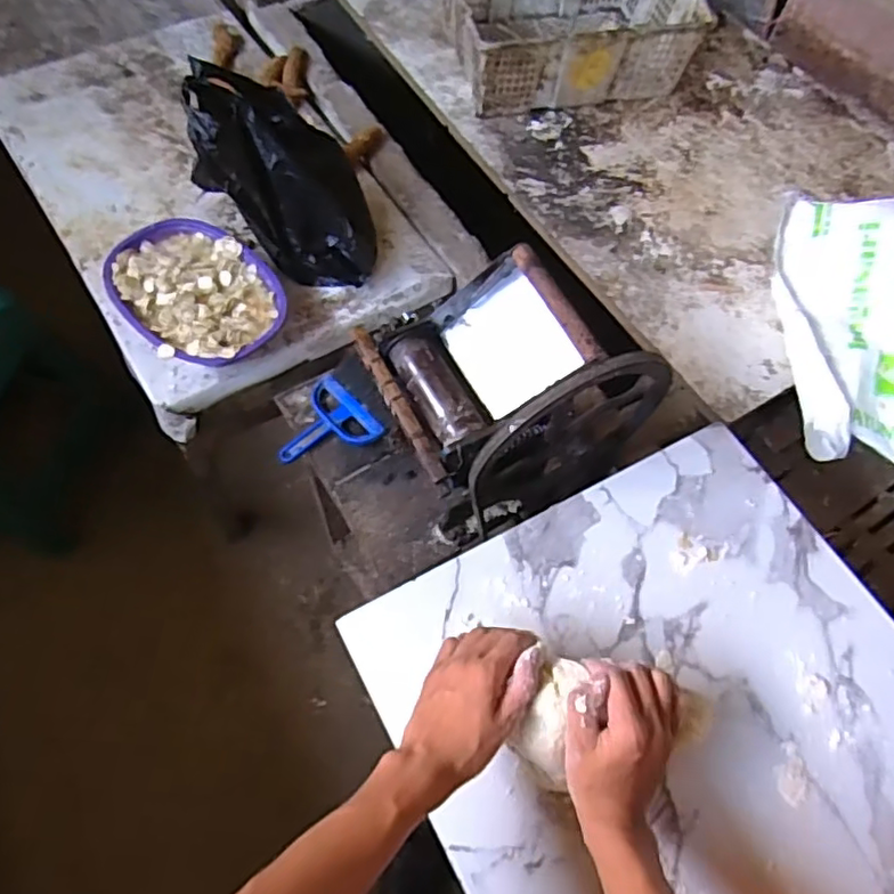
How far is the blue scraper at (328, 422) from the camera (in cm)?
101.9
